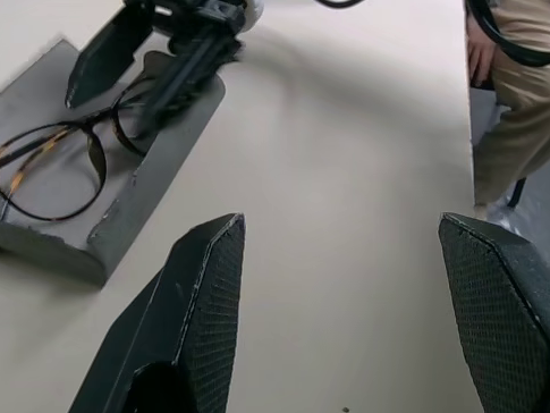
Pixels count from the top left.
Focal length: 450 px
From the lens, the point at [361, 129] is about 11.9 inches away.
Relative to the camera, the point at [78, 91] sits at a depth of 10.3 inches.
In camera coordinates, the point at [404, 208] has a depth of 10.1 inches.
